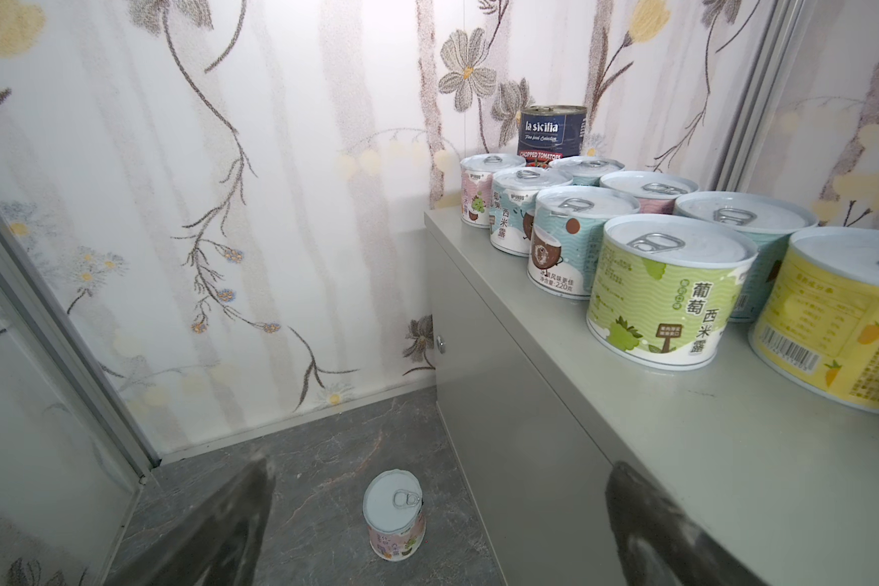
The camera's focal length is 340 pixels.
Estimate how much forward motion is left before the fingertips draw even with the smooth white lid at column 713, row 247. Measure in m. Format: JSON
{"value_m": 0.111}
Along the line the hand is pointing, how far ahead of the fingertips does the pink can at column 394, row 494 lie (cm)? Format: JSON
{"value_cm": 20.9}
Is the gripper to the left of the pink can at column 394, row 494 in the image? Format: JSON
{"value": false}
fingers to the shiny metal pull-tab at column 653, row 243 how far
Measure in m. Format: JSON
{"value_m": 0.172}
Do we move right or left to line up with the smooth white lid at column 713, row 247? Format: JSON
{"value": "right"}
